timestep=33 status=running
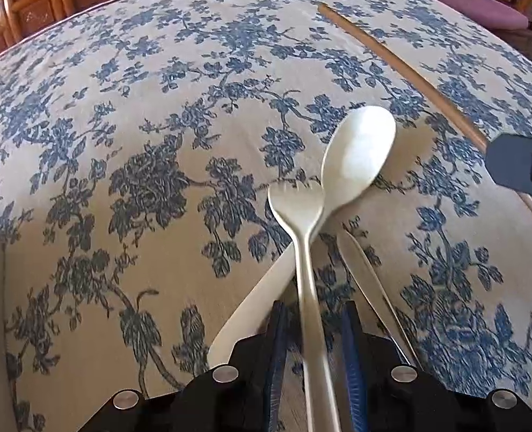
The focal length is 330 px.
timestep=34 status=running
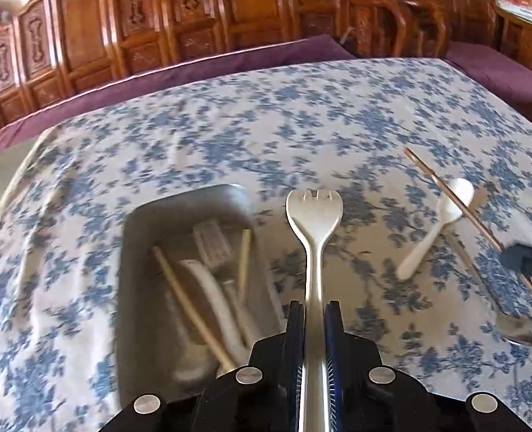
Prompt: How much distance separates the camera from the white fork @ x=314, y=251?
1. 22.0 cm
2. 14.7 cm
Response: 2

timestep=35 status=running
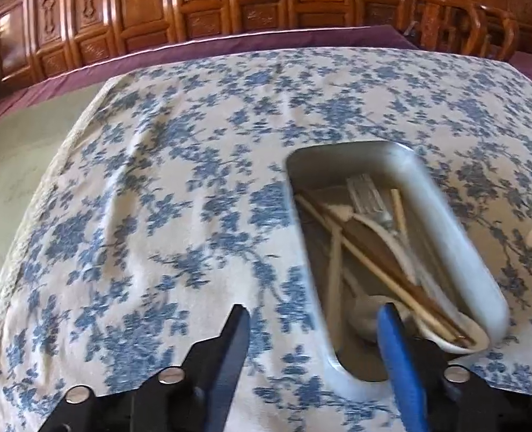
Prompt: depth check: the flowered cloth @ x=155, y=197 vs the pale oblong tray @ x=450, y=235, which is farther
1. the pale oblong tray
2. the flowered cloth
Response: 2

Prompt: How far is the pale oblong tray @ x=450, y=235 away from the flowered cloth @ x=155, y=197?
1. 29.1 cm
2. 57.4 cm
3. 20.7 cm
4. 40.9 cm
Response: 1

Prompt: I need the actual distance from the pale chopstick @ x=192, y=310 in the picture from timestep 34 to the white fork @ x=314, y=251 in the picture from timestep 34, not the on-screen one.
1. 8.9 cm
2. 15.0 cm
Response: 2

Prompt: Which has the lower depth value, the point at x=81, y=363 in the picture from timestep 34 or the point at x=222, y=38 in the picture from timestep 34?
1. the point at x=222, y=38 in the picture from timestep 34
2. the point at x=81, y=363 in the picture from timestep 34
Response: 2

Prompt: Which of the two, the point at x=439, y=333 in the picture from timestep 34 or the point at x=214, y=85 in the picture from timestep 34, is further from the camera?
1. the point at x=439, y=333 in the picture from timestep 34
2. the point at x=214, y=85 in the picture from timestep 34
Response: 2

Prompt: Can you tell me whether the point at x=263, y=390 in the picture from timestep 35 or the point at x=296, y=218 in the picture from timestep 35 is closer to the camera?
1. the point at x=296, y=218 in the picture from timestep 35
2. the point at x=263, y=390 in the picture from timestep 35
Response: 2

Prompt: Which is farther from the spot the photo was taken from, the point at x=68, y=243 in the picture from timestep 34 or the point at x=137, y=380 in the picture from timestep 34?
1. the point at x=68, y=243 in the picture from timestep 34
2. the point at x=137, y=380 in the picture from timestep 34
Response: 1

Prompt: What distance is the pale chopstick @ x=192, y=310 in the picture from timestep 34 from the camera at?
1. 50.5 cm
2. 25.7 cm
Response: 2

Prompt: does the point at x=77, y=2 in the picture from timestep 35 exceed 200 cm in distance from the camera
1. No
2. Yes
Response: 1

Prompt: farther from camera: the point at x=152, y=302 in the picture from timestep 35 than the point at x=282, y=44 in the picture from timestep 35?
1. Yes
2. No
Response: 2

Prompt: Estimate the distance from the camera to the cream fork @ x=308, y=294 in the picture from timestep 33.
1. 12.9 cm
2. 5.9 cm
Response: 1

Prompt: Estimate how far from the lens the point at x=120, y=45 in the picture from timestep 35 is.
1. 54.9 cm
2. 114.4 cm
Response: 2

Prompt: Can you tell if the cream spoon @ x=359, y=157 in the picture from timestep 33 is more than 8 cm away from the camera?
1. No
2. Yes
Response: 2

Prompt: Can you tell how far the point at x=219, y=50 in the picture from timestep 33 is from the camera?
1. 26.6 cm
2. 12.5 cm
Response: 1

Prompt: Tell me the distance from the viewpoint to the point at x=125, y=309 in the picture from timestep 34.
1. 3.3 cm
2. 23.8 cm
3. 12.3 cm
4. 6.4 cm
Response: 2

